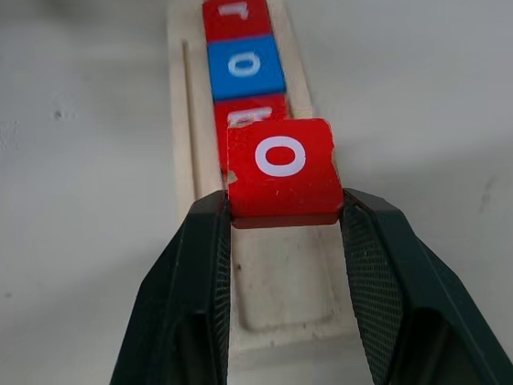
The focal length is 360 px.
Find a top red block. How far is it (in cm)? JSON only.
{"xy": [232, 17], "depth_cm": 17.3}
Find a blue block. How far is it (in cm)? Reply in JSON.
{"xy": [245, 66], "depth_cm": 15.9}
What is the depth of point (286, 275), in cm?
12.8
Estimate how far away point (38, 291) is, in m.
0.133
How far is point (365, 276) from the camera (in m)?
0.078
